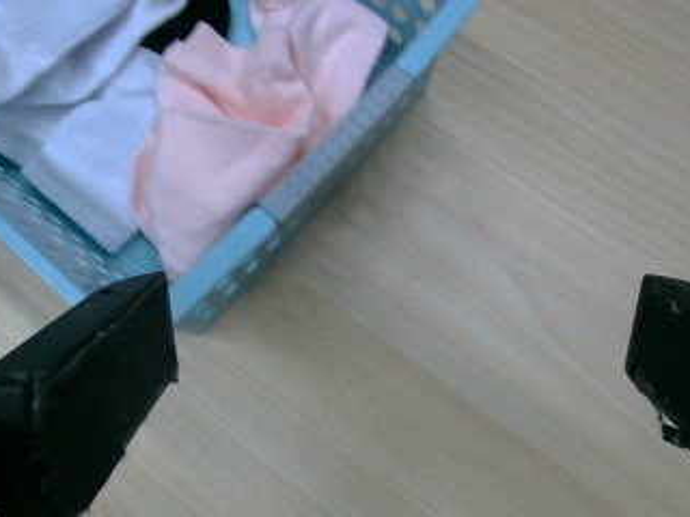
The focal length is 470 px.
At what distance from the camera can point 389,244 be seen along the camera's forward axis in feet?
0.824

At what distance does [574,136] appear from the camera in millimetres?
269

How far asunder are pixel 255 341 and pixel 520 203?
161mm

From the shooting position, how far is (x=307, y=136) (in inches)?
9.14

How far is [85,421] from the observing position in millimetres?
64

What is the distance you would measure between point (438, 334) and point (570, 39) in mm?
205

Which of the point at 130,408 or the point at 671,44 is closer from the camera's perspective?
the point at 130,408

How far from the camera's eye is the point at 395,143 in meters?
0.268

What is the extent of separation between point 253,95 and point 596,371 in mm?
220

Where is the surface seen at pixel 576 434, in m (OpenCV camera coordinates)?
(0.113, 0.086, 0.225)

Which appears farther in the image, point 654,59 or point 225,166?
point 654,59

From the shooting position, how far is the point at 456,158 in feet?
0.870

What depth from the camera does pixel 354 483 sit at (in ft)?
0.722

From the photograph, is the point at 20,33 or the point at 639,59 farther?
the point at 639,59

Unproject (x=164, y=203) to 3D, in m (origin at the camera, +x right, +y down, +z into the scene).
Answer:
(-0.084, -0.026, 0.222)

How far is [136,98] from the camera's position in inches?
9.98

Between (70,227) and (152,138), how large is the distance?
59mm

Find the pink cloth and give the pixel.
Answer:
(227, 138)
